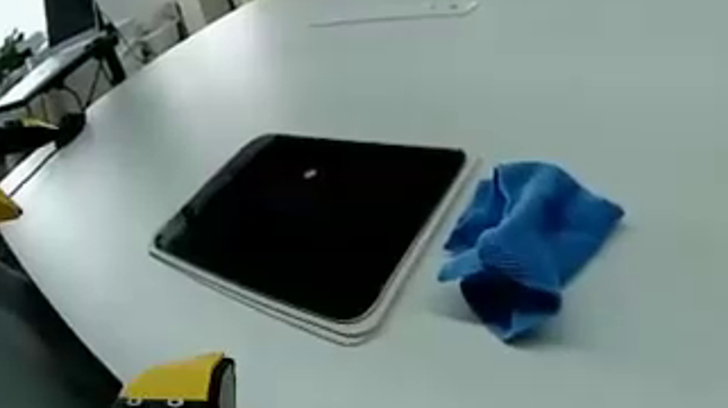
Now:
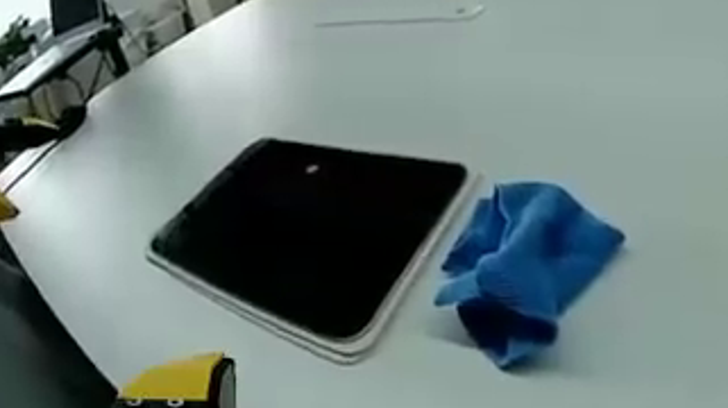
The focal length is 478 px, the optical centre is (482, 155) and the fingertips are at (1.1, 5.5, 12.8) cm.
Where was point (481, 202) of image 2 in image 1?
[482, 184]
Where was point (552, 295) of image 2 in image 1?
[554, 269]
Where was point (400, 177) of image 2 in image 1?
[400, 166]
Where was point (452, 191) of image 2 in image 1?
[451, 176]
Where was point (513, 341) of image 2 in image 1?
[517, 314]
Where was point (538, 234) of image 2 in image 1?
[539, 209]
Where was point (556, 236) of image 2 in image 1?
[556, 212]
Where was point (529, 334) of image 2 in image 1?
[533, 306]
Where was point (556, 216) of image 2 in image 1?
[555, 193]
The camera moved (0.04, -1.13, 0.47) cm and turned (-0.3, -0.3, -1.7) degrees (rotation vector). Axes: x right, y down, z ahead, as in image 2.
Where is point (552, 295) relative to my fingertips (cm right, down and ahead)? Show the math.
Same point in image 1: (554, 269)
Lens distortion: too large to triangulate
Estimated depth ~ 22.2 cm
Right of the camera ~ 3.4 cm
Down from the camera ~ 6.8 cm
Offset = (right, down, depth) - fingertips = (3.4, 6.8, 22.2) - (1.1, 5.5, 12.8) = (2.3, 1.3, 9.4) cm
Between the fingers? no
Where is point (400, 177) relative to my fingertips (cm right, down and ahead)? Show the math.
Same point in image 1: (400, 166)
Lens distortion: small
Corrected for the turn = (400, 166) rotated by (0.3, 0.3, 1.7) degrees = (402, 161)
Parallax in y = 161 - 177 = -16 px
Pixels from centre = 161 - 155 = 6 px
Depth = (focal length * move down - pixels from centre * move ahead) / parallax = (478 * (-1.13) - 6 * 0.47) / (-16) = (-540.14 - 2.82) / (-16) = -542.96 / (-16) = 33.9 cm
Right of the camera = (x - centre x) * depth / focal length = (400 - 482) * 33.9 / 478 = -5.8 cm
Down from the camera = (y - centre y) * depth / focal length = (177 - 155) * 33.9 / 478 = 1.6 cm
Offset = (right, down, depth) - fingertips = (-5.8, 1.6, 33.9) - (1.1, 5.5, 12.8) = (-6.9, -3.9, 21.1) cm
Between the fingers? no
